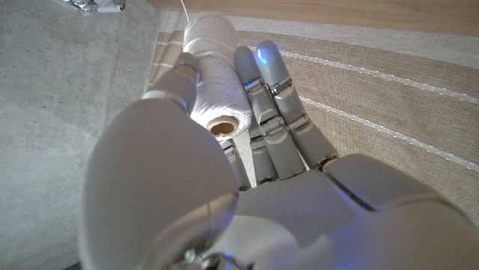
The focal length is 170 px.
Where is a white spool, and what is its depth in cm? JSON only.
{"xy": [221, 109], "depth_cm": 11.0}
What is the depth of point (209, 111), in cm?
11.0
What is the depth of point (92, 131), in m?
0.895
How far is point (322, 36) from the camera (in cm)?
48.0
